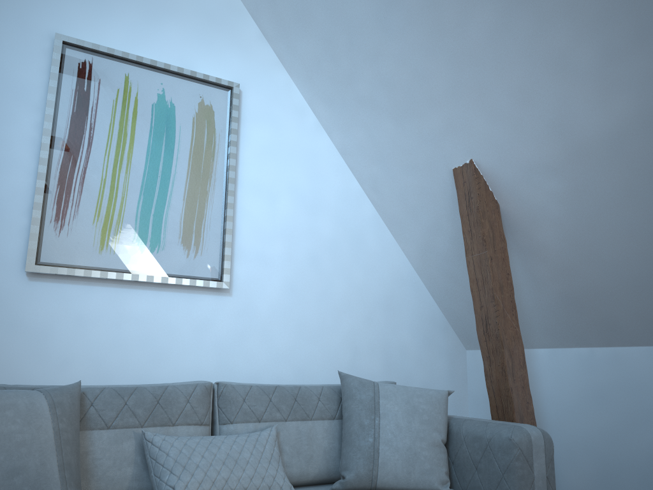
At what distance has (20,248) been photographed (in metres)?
2.57

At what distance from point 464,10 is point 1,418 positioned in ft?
7.57

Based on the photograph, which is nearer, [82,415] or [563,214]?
[82,415]

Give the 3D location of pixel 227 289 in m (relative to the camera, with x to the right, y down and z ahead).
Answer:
(-0.53, 0.24, 3.04)

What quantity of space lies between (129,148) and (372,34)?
1.36 meters

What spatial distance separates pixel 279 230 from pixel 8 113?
146 cm

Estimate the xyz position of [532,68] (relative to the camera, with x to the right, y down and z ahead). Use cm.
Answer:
(87, -74, 238)

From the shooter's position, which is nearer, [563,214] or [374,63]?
[563,214]

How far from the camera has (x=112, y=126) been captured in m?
2.84

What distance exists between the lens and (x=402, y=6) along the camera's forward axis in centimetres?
264

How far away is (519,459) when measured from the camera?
2.16 meters

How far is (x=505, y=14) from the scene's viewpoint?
7.65ft

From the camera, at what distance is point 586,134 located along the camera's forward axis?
7.82ft

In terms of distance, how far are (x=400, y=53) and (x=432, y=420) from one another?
68.5 inches

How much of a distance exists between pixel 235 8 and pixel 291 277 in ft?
5.37

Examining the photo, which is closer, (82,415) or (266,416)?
(82,415)

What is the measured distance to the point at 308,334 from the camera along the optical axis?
324 cm

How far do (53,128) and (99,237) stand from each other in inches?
22.1

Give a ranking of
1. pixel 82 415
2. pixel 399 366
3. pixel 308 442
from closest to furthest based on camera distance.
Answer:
pixel 82 415
pixel 308 442
pixel 399 366

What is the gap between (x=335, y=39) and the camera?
305cm

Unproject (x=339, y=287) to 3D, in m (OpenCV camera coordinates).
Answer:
(0.08, 0.26, 3.40)

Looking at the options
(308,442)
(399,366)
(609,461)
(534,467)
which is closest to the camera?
(534,467)

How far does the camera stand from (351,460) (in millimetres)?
2270
